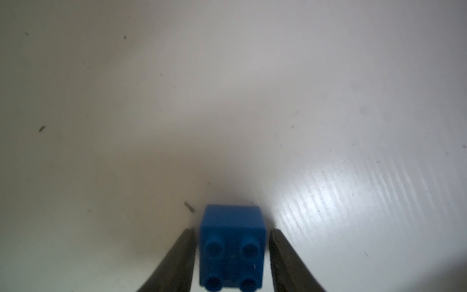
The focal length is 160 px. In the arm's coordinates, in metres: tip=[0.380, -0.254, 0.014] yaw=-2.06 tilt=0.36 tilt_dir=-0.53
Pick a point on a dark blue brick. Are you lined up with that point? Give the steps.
Dark blue brick: pixel (232, 247)
Spot straight below the gripper: (232, 237)
Error right in the picture ≈ 0.000 m
Error up in the picture ≈ 0.009 m, ignoring height (the point only appears below the landing spot because of the viewpoint)
Picture right, in the arm's axes = (cos(yaw), sin(yaw)) = (cos(-2.06), sin(-2.06)) = (-0.470, -0.883)
Picture up, in the arm's axes = (-sin(yaw), cos(yaw)) = (0.883, -0.470)
Move = error right × picture right + error up × picture up = 0.000 × (-0.470, -0.883) + 0.009 × (0.883, -0.470) = (0.008, -0.004) m
Goal = tip + move = (0.380, -0.254) + (0.008, -0.004) = (0.388, -0.258) m
Length of the move = √(0.008² + (-0.004)²) = 0.009 m
Lined up (within 0.02 m)? 0.009 < 0.02, so yes
